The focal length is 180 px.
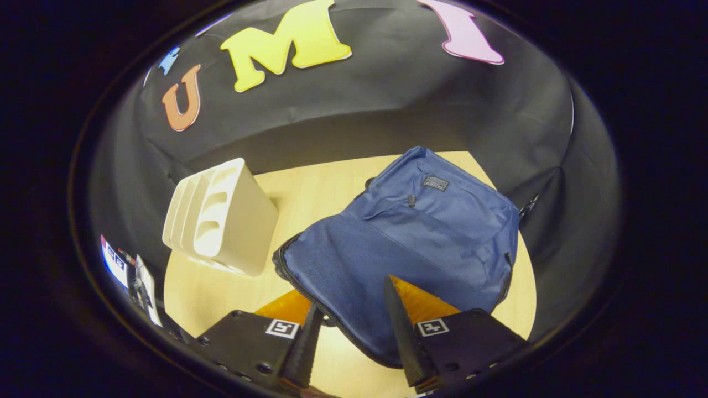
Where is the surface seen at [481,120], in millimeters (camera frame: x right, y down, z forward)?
(316, -237, 316)

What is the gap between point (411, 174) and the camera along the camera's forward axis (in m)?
0.324

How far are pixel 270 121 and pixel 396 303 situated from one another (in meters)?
0.528

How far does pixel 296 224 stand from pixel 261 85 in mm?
436

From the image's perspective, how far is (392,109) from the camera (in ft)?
1.190

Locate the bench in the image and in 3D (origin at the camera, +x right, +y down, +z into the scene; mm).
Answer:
(310, 193), at (-119, -29, 454)

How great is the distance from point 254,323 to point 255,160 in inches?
23.11

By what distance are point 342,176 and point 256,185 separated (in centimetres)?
22.3

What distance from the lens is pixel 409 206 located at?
28.6 centimetres

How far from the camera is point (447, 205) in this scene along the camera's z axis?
0.272 m

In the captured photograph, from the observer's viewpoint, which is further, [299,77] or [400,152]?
[400,152]

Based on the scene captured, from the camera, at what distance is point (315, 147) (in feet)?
1.564

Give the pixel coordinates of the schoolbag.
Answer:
(409, 243)

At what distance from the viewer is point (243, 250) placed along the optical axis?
28.5 centimetres

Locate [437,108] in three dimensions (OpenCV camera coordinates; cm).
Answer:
(19.5, -25.7, 33.6)

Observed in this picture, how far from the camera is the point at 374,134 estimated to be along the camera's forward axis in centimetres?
42.9

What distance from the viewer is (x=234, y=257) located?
257mm

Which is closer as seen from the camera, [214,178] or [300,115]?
[214,178]

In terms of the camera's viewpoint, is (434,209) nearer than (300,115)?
Yes
